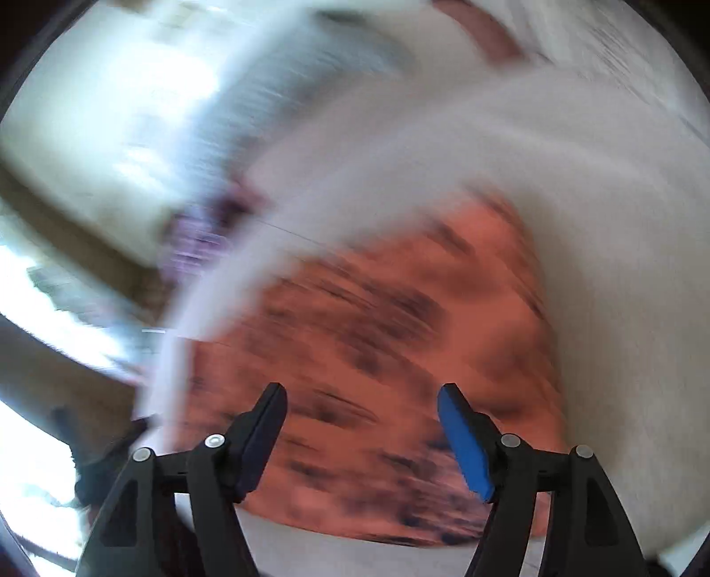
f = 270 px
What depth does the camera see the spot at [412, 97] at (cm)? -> About 40.7 centimeters
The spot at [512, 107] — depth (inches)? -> About 11.3 inches
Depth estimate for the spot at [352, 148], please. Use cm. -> About 51.3 centimeters
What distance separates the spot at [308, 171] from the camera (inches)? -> About 22.2 inches
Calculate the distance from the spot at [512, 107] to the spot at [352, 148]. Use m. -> About 0.339 meters
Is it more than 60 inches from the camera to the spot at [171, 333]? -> Nope
